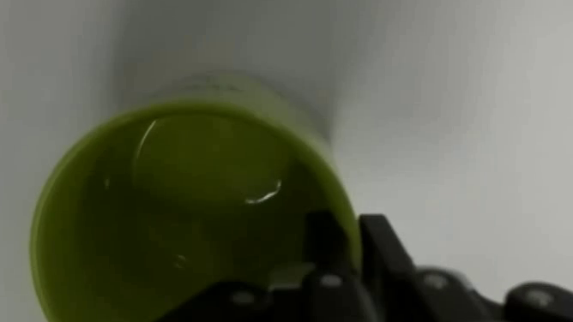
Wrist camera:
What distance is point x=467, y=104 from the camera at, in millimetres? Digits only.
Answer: 237
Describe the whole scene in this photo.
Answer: A cup with a green inside is seen from above against a plain pale surface. Black gripper parts come in from the bottom edge, and one of them overlaps the rim. The picture is dim and a little blurry.
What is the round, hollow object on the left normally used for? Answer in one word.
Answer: Drinking
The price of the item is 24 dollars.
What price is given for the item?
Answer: The item's price is 24 dollars.
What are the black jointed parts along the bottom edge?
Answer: Parts of a gripper
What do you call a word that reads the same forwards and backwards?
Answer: A palindrome
